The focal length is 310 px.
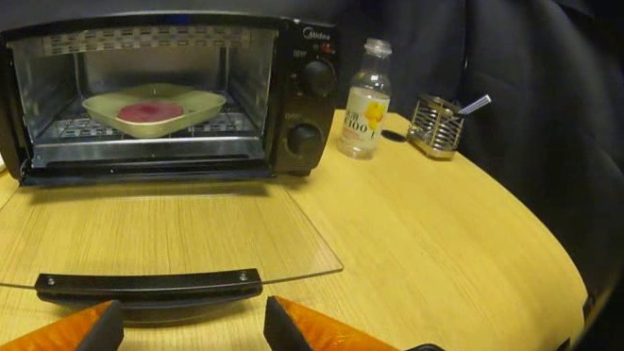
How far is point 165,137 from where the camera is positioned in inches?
11.29

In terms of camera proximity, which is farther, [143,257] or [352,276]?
[352,276]

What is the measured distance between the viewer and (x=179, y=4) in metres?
0.519

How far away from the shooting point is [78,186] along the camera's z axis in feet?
0.820

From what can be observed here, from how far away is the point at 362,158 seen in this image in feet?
1.554

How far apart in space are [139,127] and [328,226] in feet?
0.744

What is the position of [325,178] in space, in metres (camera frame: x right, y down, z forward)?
(0.018, 0.005, 0.396)

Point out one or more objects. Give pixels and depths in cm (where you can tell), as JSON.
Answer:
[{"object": "small clear bottle", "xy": [366, 104]}, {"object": "dark handle", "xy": [148, 286], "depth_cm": 13.9}, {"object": "black electric oven", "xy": [297, 98], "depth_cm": 28.9}, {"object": "pale square dish", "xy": [153, 111], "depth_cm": 30.3}, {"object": "round wooden table", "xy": [447, 259], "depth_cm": 29.8}, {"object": "utensil", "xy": [476, 105]}]

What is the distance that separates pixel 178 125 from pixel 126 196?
106mm

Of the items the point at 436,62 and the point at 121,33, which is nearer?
the point at 121,33

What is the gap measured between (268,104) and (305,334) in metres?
0.239

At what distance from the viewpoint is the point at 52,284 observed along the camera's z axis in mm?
112

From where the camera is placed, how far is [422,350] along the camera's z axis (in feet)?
0.286

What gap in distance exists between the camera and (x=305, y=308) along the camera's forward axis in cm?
13.0

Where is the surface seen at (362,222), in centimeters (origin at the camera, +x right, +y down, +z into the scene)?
(5.8, 5.6, 32.4)

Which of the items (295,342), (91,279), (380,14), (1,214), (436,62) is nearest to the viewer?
(295,342)

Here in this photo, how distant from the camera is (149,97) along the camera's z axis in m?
0.340

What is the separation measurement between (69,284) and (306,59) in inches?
11.03
